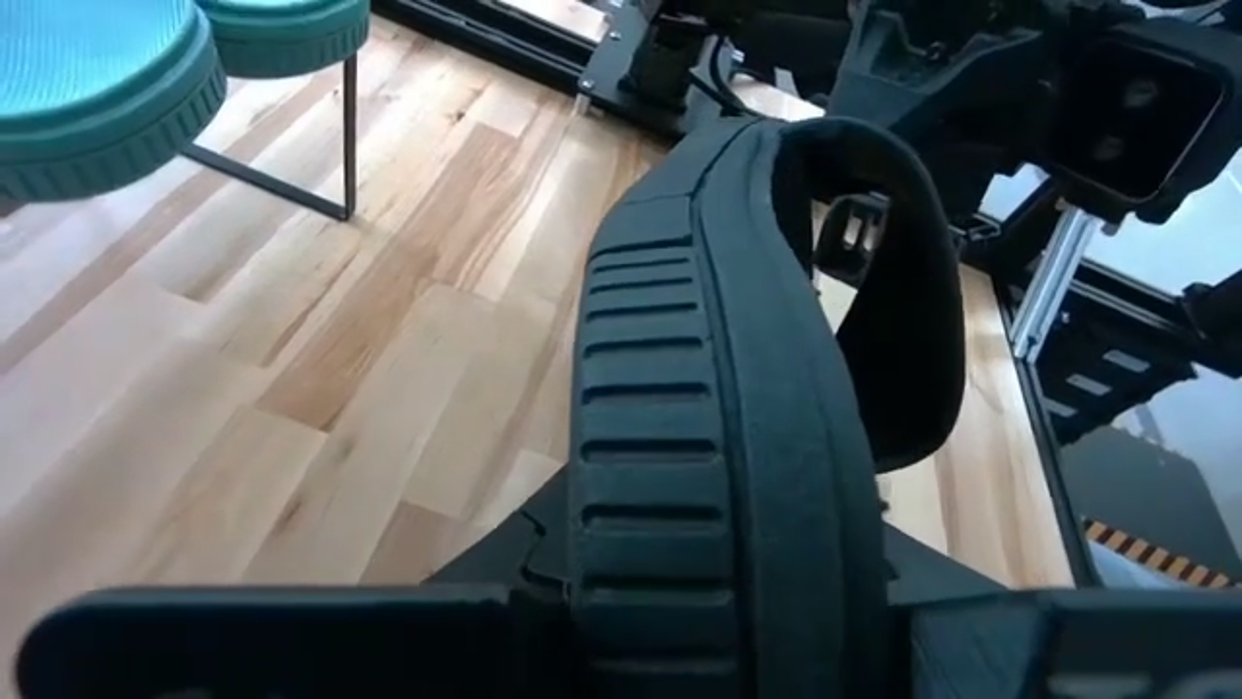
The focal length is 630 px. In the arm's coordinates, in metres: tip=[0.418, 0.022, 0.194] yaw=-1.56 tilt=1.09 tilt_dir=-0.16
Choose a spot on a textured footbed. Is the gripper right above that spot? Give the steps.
Textured footbed: at (98, 129)
Spot straight below the gripper: below the picture
Error right in the picture ~ -0.137 m
Error up in the picture ~ 0.083 m
Picture right, in the arm's axes = (cos(yaw), sin(yaw)) = (cos(-1.56), sin(-1.56)) = (0.011, -1.000)
Picture up, in the arm's axes = (-sin(yaw), cos(yaw)) = (1.000, 0.011)
Move = error right * picture right + error up * picture up = -0.137 * (0.011, -1.000) + 0.083 * (1.000, 0.011) = (0.081, 0.138) m
Goal = tip + move = (0.418, 0.022) + (0.081, 0.138) = (0.499, 0.160) m
Distance to move = sqrt(0.081**2 + 0.138**2) = 0.160 m
Lined up (within 0.02 m)? 0.160 >= 0.02, so no
